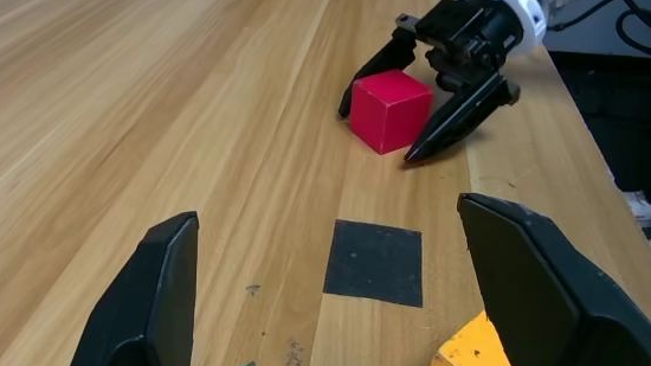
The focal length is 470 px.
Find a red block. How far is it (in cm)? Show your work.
Pixel: (392, 102)
Edge pixels: (366, 142), (406, 75)
Span in pixels = √((406 − 366)² + (142 − 75)²) = 78 px
Physical span ≈ 5.4 cm
Distance from the camera = focal length × physical span / span in pixels = 470 × 5.4 / 78 = 32.5 cm
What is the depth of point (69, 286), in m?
0.241
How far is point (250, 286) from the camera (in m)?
0.241
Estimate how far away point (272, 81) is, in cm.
40.8
